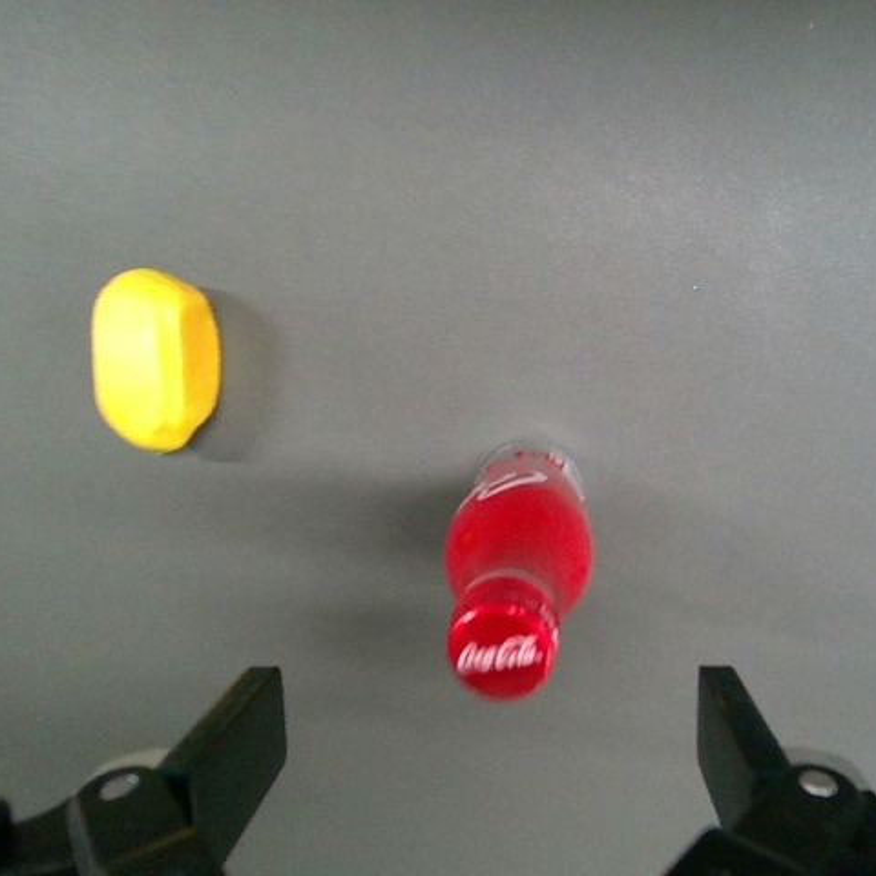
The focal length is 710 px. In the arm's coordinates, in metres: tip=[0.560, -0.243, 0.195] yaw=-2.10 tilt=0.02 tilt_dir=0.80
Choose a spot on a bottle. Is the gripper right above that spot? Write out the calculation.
Bottle: pixel (521, 533)
Where the gripper would land: (486, 660)
Offset right in the picture ≈ 0.007 m
Offset up in the picture ≈ 0.019 m
Picture right, in the arm's axes = (cos(yaw), sin(yaw)) = (cos(-2.10), sin(-2.10)) = (-0.505, -0.863)
Picture up, in the arm's axes = (-sin(yaw), cos(yaw)) = (0.863, -0.505)
Move = offset right * picture right + offset up * picture up = 0.007 * (-0.505, -0.863) + 0.019 * (0.863, -0.505) = (0.013, -0.016) m
Target = tip + move = (0.560, -0.243) + (0.013, -0.016) = (0.573, -0.259) m
Length of the move = sqrt(0.013^2 + (-0.016)^2) = 0.021 m
Lined up (within 0.02 m)? 0.021 >= 0.02, so no
